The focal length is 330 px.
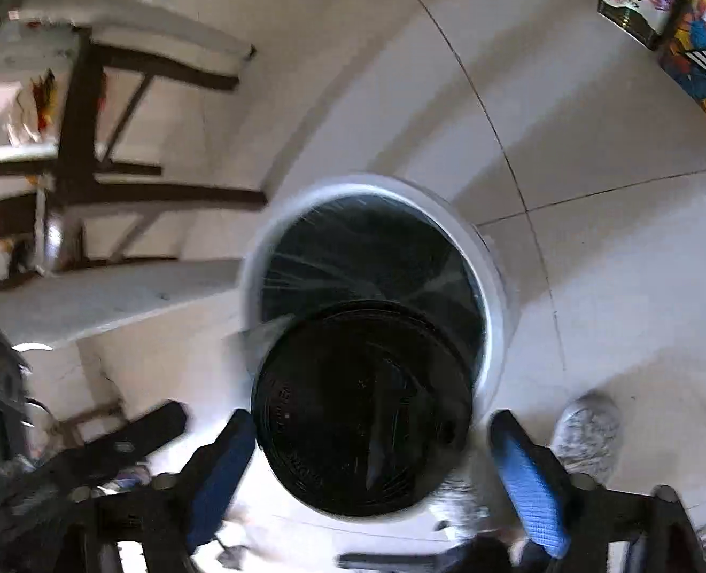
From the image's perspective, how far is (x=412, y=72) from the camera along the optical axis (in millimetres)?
412

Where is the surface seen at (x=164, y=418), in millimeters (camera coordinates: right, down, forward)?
(-76, 50, 109)

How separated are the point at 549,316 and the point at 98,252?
176.5cm

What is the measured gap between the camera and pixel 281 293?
1.016ft

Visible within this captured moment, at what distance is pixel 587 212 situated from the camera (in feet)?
1.072

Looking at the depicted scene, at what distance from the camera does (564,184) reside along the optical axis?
1.109 feet

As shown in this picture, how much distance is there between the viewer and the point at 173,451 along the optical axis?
1025 millimetres

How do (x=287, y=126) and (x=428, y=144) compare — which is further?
(x=287, y=126)

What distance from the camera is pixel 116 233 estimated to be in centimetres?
110.3

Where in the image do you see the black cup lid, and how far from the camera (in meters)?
[364, 410], 0.100 meters

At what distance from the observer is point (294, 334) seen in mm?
107

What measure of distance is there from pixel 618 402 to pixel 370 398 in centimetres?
42.9

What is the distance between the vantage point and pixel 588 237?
331 millimetres

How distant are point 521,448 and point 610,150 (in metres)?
0.412

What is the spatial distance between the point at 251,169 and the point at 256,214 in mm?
95

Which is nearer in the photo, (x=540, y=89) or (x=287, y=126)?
(x=540, y=89)

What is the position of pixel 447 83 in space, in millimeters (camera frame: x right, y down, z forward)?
(125, -292, 390)

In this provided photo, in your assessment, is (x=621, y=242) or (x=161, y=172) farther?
(x=161, y=172)
